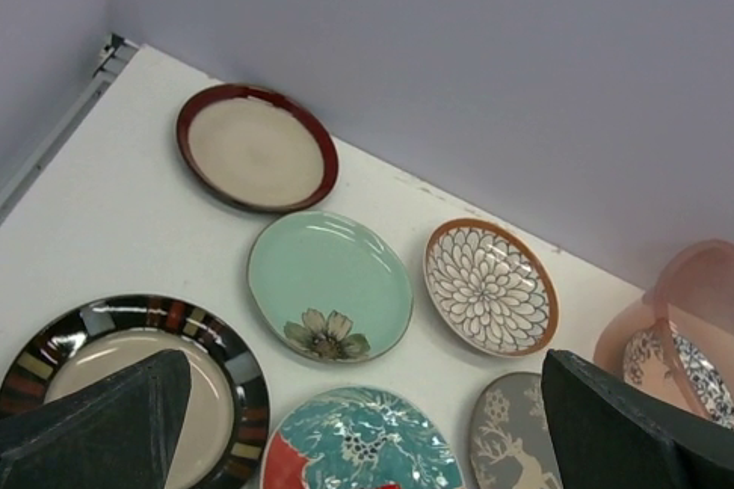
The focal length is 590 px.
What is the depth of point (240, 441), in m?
0.533
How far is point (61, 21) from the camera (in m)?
0.608
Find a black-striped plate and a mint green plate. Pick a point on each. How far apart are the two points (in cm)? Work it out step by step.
Black-striped plate: at (106, 319), depth: about 53.1 cm
Mint green plate: at (331, 289), depth: about 67.2 cm
Offset in the image plane: about 19.3 cm
Depth offset = 67.2 - 53.1 = 14.1 cm
Distance = sqrt(offset in the image plane^2 + depth offset^2) = sqrt(19.3^2 + 14.1^2) = 23.9 cm
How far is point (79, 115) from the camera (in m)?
0.668
